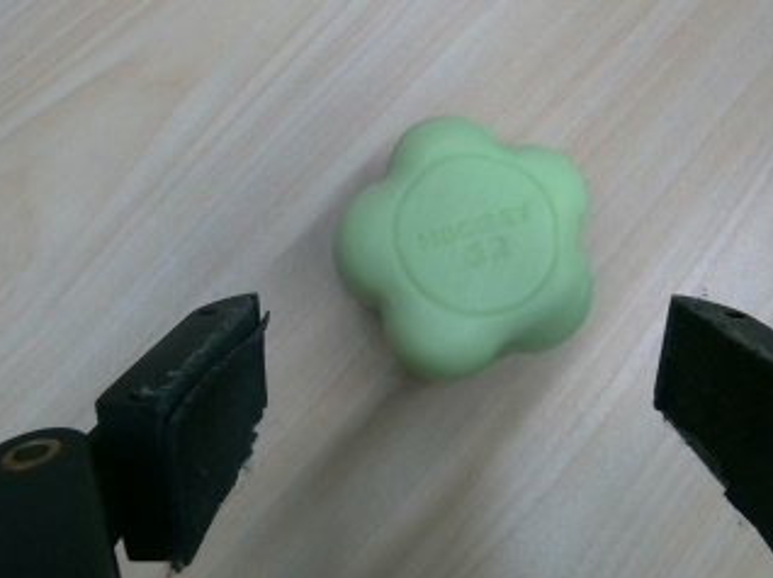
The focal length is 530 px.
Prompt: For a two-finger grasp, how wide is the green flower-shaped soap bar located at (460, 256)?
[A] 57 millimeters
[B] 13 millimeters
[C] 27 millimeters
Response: [A]

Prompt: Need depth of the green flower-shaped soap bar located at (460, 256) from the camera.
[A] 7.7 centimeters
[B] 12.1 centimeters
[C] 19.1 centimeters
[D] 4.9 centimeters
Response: [B]

